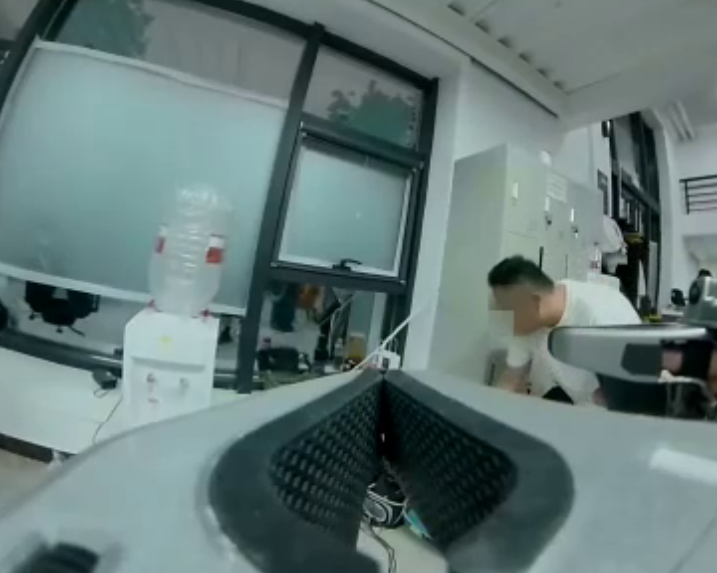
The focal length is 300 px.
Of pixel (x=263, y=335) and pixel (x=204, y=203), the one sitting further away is pixel (x=263, y=335).
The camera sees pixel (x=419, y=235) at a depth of 6.3 ft.
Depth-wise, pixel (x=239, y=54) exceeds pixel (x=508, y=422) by 4.3 ft.
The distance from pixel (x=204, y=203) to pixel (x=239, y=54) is 3.9 ft.
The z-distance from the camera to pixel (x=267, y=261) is 5.1 ft.
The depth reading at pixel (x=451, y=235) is 5.4 ft.
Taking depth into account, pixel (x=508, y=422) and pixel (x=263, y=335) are 6.1 ft apart.
